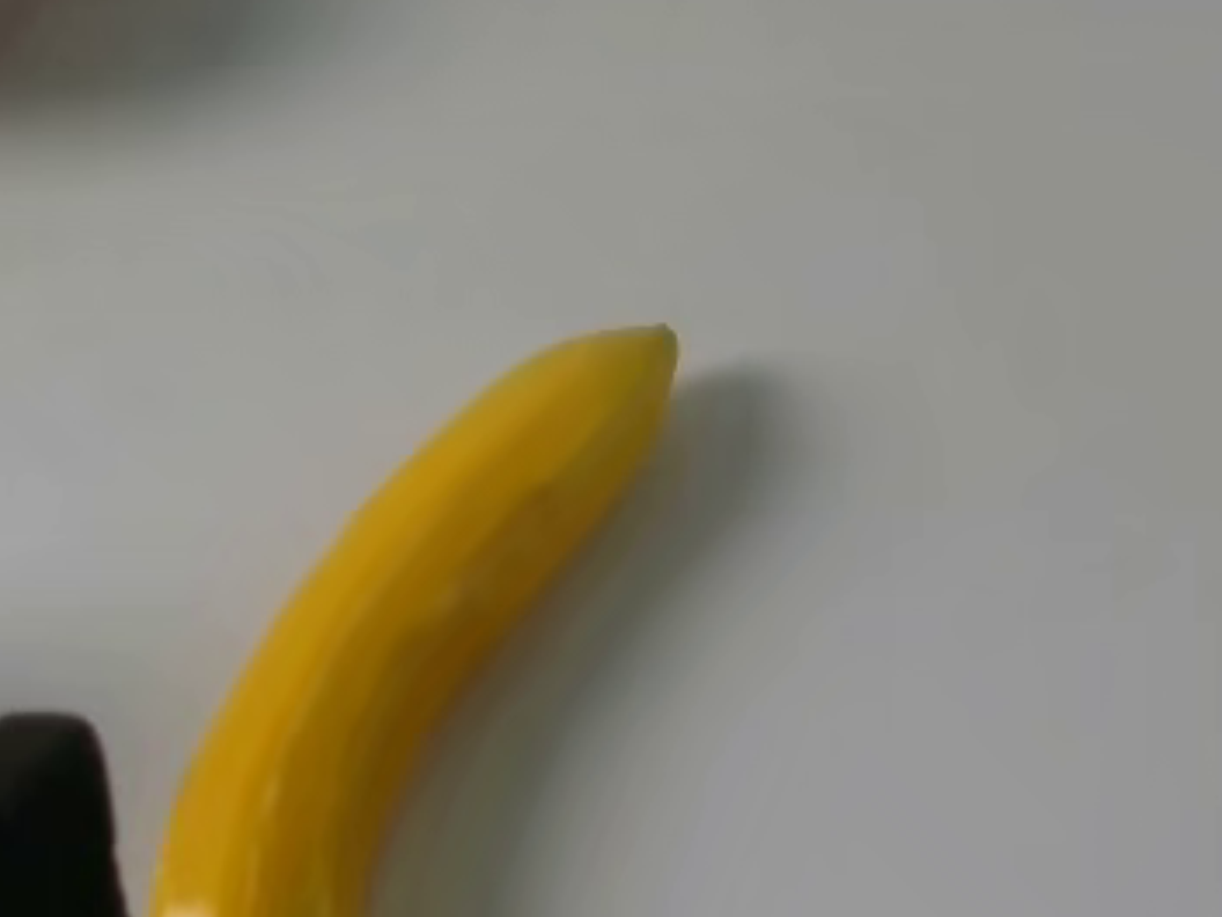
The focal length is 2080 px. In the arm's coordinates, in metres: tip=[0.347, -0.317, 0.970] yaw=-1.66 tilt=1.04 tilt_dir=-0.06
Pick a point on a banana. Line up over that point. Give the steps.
Banana: at (404, 613)
Where the gripper would land: below the image
Gap right in the image ≈ -0.097 m
Gap up in the image ≈ 0.134 m
Image right, in the arm's axes = (cos(yaw), sin(yaw)) = (cos(-1.66), sin(-1.66)) = (-0.089, -0.996)
Image up, in the arm's axes = (-sin(yaw), cos(yaw)) = (0.996, -0.089)
Move = gap right * image right + gap up * image up = -0.097 * (-0.089, -0.996) + 0.134 * (0.996, -0.089) = (0.142, 0.085) m
Target = tip + move = (0.347, -0.317) + (0.142, 0.085) = (0.489, -0.232) m
Length of the move = sqrt(0.142^2 + 0.085^2) = 0.165 m
Lined up already (within 0.02 m)? 0.165 >= 0.02, so no
